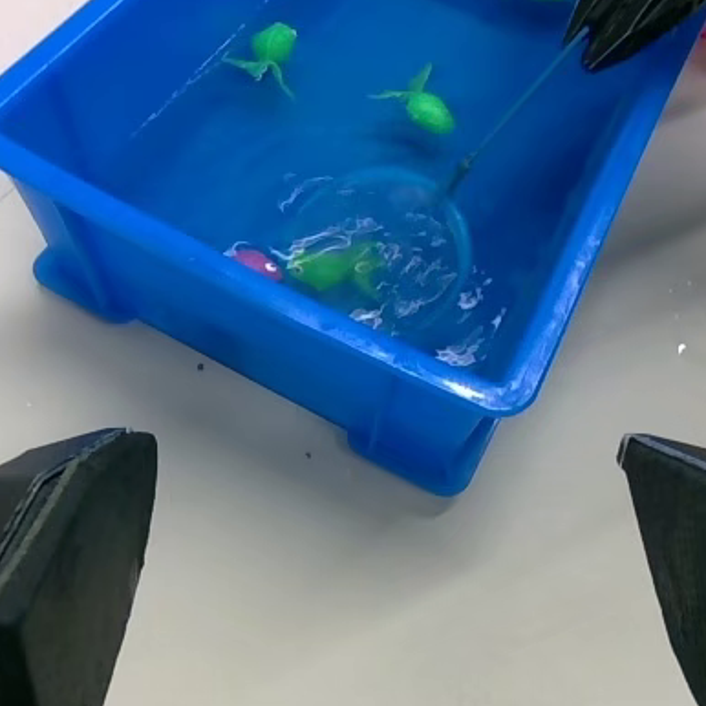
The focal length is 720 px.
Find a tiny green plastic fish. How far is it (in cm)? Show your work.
Location: (273, 44)
Opposite edges: (258, 78), (284, 24)
Apparent size = √((284 − 258)² + (78 − 24)²) = 60 px
True size ≈ 2.5 cm
Depth = focal length × true size ÷ apparent size = 720 × 2.5 ÷ 60 = 30.0 cm
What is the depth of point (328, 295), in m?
0.268
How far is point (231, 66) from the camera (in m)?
0.307
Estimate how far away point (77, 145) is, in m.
0.259
